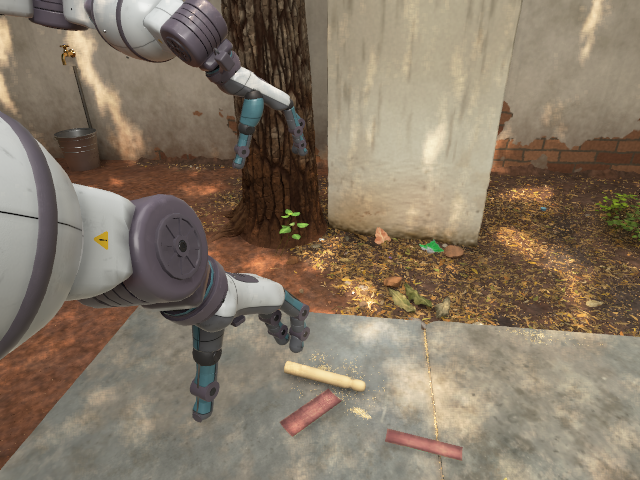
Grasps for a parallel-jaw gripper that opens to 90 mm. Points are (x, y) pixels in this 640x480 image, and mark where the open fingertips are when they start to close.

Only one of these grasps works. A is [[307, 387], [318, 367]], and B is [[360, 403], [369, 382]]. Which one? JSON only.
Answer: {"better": "A", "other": "off_balance"}

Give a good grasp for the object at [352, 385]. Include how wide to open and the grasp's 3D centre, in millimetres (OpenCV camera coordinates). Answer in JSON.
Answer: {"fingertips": [[317, 364], [326, 396]], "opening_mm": 71, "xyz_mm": [3, 231, 701]}

